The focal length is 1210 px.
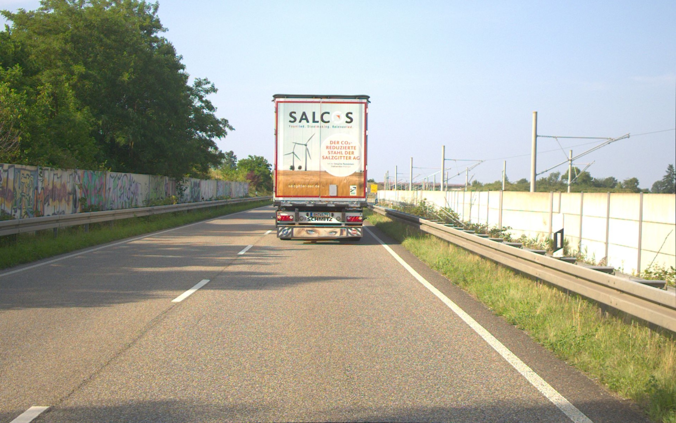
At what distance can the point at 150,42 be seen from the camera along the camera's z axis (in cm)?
6403

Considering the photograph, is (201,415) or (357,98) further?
(357,98)

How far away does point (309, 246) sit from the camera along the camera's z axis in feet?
103

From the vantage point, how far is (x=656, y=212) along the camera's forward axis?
4291 centimetres

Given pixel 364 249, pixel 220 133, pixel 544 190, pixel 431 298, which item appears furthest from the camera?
pixel 220 133

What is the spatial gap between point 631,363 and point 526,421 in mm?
2194

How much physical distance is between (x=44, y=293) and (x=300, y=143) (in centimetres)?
1533

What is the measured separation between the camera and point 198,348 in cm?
1159

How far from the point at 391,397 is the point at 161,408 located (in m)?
1.68

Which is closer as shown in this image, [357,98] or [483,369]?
[483,369]

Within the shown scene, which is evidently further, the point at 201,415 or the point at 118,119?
the point at 118,119

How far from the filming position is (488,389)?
9397 mm

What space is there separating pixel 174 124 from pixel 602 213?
911 inches

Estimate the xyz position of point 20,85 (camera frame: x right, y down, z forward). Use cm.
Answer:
(-985, -377, 3765)

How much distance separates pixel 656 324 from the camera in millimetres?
11384

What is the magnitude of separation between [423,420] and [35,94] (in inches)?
1239

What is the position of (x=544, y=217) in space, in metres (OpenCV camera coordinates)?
(10.75, 0.52, 62.08)

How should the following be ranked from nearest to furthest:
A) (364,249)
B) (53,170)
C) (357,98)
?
(364,249)
(357,98)
(53,170)

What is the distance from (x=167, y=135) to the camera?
2406 inches

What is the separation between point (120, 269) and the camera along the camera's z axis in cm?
2222

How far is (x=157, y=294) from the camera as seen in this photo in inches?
670

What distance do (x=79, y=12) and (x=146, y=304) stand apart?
4474 cm

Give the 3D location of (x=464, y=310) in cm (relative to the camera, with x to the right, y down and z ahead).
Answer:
(163, 129, 1532)
